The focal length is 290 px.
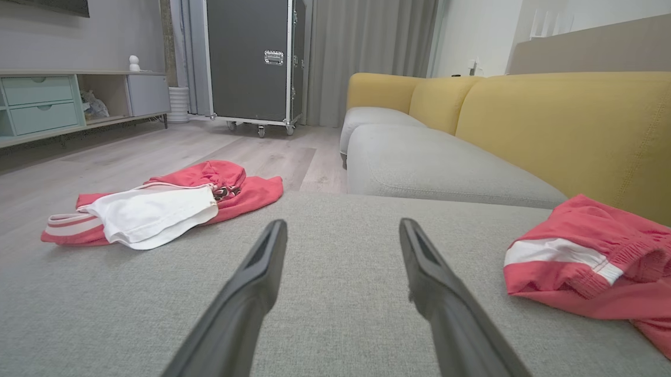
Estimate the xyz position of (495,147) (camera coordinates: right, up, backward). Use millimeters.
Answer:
(704, 182, -1250)

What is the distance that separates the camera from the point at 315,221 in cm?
39.4

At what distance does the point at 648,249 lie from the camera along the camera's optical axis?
0.760ft

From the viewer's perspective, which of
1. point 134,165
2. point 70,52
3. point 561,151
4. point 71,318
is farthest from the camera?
point 70,52

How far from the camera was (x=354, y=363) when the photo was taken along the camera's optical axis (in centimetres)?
20.2

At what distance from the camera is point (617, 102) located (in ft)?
2.322

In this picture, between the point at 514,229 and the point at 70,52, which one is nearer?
the point at 514,229

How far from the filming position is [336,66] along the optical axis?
3.577 meters

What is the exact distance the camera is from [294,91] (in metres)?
2.856

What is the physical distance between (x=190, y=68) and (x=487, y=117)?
3.473m

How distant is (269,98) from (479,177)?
2.241 meters

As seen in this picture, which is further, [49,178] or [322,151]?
[322,151]

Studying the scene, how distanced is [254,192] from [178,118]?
3.103 meters

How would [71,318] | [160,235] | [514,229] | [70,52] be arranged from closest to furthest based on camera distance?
[71,318] → [160,235] → [514,229] → [70,52]

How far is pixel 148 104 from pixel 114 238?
268.4cm

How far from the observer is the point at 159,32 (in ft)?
9.988

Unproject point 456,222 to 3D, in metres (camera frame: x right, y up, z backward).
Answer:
(0.180, -0.050, -0.419)

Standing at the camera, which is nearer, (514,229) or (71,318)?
(71,318)

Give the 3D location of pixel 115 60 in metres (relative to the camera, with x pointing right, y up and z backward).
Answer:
(-1.895, 1.109, -2.505)

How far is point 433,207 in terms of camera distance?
1.566 feet

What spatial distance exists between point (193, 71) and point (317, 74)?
4.913 ft

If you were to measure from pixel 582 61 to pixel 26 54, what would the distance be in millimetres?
3084

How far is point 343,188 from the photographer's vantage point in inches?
65.63
